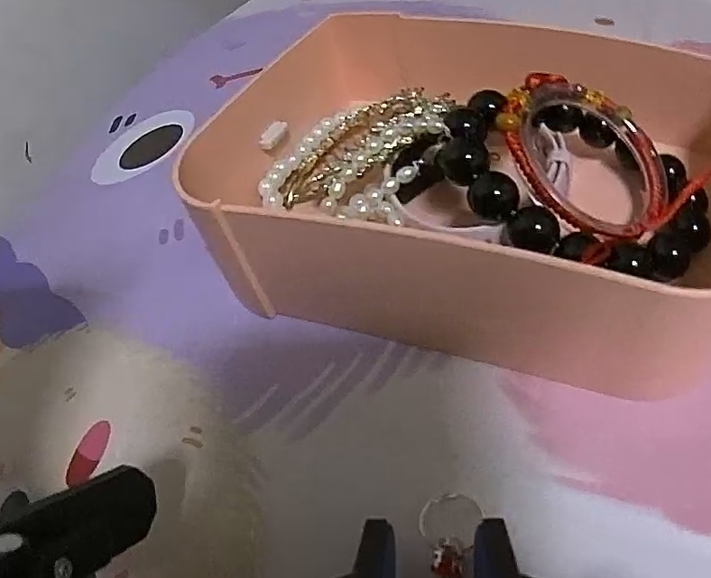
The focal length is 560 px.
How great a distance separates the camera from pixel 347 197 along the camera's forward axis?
7.12 inches

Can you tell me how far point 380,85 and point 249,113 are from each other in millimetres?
76

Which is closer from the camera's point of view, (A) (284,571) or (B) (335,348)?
(A) (284,571)

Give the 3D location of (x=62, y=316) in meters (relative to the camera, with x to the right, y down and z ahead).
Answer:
(-0.128, 0.007, 0.217)

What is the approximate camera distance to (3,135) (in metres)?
0.630

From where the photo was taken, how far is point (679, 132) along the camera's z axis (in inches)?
7.52

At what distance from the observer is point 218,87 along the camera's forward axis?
1.063 feet

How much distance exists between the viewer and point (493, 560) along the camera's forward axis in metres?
0.092

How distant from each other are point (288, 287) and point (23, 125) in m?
0.708

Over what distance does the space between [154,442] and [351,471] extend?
67 millimetres

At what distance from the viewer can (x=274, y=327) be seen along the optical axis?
18.0cm

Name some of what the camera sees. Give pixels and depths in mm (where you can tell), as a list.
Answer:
- red stone [446,557]: 117 mm
- red bangle [613,169]
- black bead bracelet [495,196]
- pink tray [504,322]: 134 mm

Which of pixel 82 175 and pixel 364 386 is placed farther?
pixel 82 175

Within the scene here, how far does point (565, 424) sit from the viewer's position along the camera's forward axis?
13.5 cm

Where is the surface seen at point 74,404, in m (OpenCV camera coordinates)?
(-0.105, 0.037, 0.182)

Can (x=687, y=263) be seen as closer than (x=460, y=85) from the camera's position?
Yes

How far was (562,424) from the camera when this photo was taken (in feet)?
0.444
